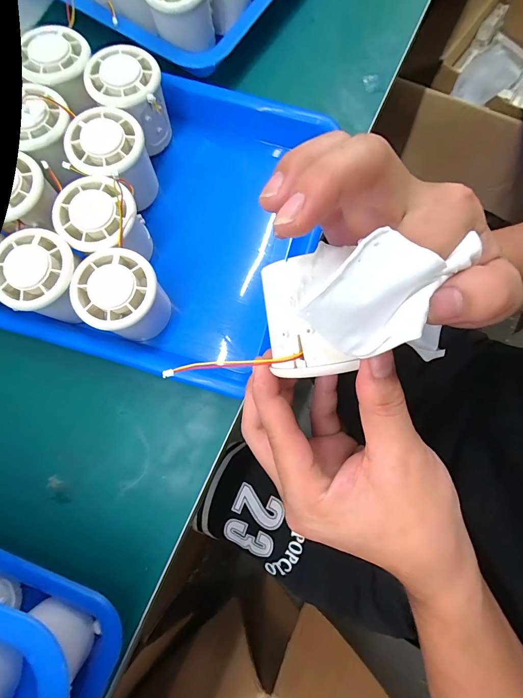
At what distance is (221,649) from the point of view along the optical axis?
0.58m

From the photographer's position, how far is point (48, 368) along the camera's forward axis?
283 mm

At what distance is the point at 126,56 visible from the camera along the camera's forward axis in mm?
261

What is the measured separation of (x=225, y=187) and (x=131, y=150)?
0.290ft

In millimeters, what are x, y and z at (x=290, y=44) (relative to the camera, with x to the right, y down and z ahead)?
(29, -304, 339)

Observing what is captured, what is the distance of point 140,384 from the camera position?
0.27 meters

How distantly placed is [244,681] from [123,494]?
51.9cm

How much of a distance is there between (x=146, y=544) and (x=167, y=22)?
42.8 cm

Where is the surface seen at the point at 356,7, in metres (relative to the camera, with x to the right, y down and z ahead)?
(0.100, -0.359, 0.358)

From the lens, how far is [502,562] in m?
0.27

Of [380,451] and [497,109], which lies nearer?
[380,451]

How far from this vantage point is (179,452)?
0.871 feet

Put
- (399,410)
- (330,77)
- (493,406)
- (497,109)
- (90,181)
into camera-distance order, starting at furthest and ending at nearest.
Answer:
(497,109) → (330,77) → (493,406) → (90,181) → (399,410)

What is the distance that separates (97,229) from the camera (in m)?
0.24

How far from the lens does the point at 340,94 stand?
0.34 metres

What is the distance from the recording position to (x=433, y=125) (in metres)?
0.68

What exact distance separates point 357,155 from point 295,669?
2.323ft

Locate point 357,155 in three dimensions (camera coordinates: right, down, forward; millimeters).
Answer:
(35, -71, 125)

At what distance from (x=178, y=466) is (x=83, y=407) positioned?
0.09 metres

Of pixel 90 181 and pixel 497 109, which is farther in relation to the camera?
pixel 497 109

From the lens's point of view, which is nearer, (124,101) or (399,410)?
(399,410)

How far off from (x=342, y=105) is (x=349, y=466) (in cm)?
33.7

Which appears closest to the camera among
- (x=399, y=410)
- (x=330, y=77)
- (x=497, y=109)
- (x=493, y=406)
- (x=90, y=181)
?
(x=399, y=410)
